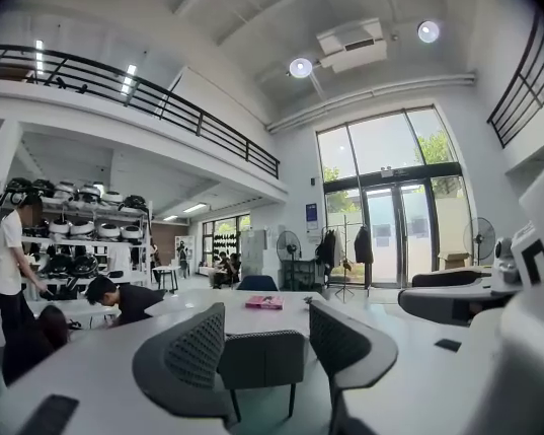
how far away is the surface at (162, 236) from the surface at (317, 243) Answer: 17.8 feet.
What's nearer the camera in this picture, the surface at (290, 124) or the surface at (346, 278)? Answer: The surface at (346, 278).
Report the depth value at the surface at (162, 236). Answer: 16.3 feet.
